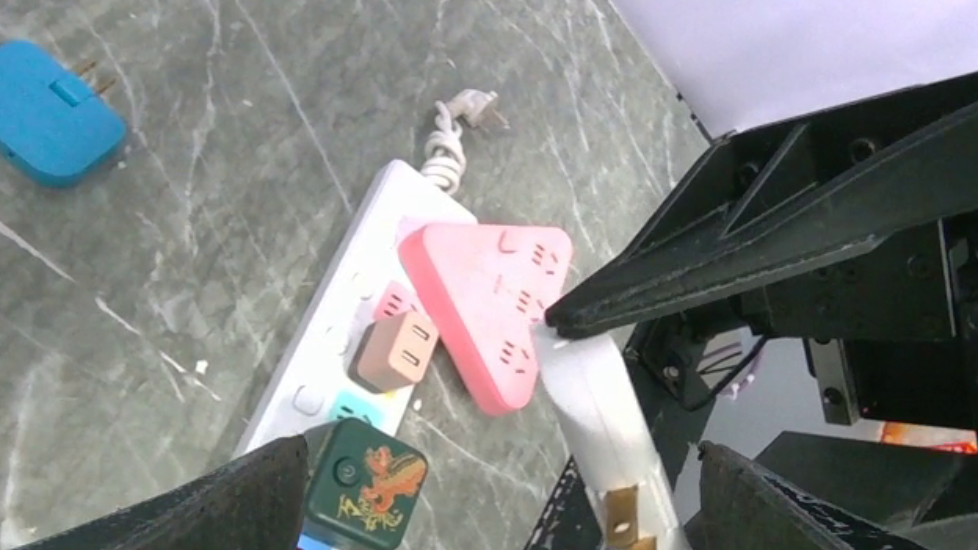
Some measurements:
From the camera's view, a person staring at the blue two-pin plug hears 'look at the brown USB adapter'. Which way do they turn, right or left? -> right
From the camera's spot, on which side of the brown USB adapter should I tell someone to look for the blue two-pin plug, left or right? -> left
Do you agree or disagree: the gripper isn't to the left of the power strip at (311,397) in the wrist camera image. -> agree
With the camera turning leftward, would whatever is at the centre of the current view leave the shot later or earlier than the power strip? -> earlier
